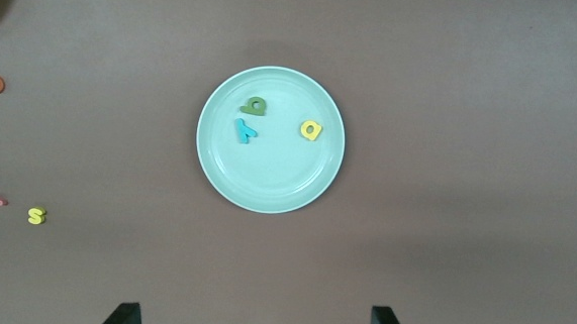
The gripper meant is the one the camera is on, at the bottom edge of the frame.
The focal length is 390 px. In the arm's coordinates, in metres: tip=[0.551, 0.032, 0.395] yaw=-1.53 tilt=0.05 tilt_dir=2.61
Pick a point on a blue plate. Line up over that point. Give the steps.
Blue plate: at (277, 173)
Going straight down, the gripper lands at: (283, 169)
Gap right in the picture ≈ -0.008 m
Gap up in the picture ≈ -0.005 m
Picture right, in the arm's axes = (cos(yaw), sin(yaw)) = (cos(-1.53), sin(-1.53)) = (0.041, -0.999)
Picture up, in the arm's axes = (-sin(yaw), cos(yaw)) = (0.999, 0.041)
Move = gap right * picture right + gap up * picture up = -0.008 * (0.041, -0.999) + (-0.005) * (0.999, 0.041) = (-0.005, 0.008) m
Goal = tip + move = (0.551, 0.032) + (-0.005, 0.008) = (0.546, 0.040) m
Distance to move = sqrt((-0.005)^2 + 0.008^2) = 0.009 m
Lined up to begin with (within 0.02 m)? 0.009 < 0.02, so yes
